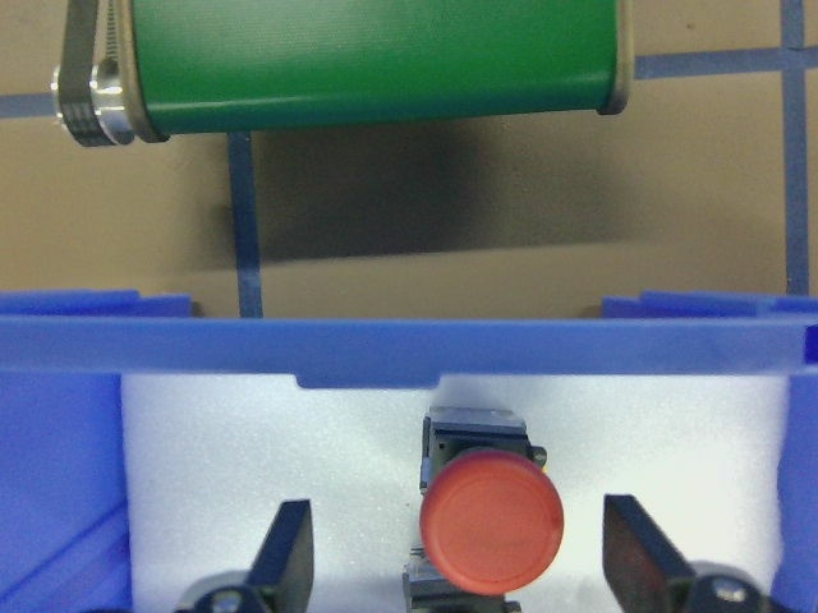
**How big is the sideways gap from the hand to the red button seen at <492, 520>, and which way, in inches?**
Right: 0.5 inches

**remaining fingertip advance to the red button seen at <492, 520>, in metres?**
0.015 metres

